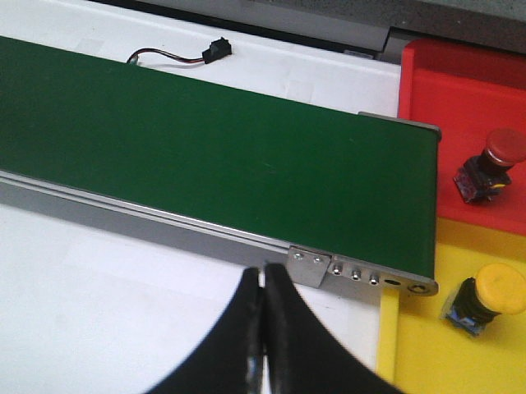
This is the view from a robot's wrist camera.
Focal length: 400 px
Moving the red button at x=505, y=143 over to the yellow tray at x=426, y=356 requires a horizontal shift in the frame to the left.
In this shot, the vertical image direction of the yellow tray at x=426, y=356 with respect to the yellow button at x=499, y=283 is down.
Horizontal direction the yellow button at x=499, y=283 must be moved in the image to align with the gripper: left.
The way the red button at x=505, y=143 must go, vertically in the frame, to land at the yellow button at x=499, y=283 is down.
